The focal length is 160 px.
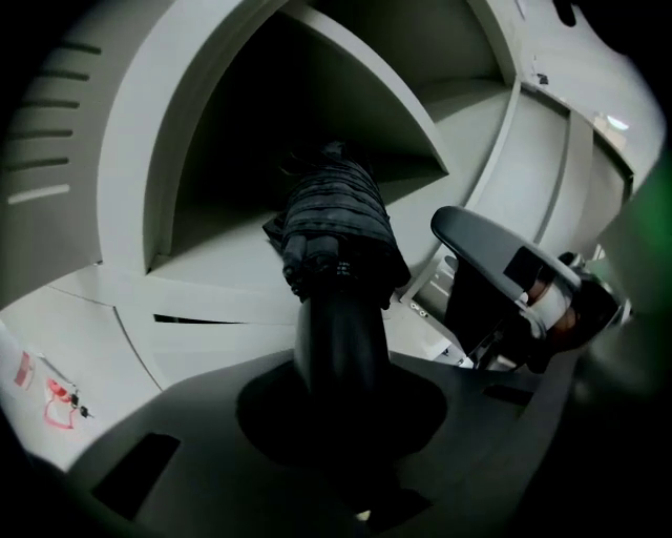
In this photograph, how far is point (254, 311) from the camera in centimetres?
10.0

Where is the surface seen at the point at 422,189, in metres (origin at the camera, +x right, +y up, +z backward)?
(0.131, 0.120, -0.208)

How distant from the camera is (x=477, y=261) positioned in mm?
75

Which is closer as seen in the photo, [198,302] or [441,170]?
[198,302]

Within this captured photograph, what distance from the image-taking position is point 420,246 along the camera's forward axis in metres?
0.203

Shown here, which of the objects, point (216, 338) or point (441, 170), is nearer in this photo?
point (216, 338)

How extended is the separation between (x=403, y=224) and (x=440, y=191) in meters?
0.072

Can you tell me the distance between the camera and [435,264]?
0.592ft

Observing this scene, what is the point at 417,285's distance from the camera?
0.616 ft

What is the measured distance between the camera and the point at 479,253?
2.89 inches

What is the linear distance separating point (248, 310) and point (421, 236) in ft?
0.720

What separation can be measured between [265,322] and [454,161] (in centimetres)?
29.7

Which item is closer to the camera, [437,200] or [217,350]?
[217,350]

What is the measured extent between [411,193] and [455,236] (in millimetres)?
176

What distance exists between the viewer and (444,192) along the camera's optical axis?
0.591 feet

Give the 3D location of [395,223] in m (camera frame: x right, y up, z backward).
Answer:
(0.096, 0.074, -0.243)

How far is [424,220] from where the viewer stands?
20.1 cm

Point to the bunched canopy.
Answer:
(339, 227)
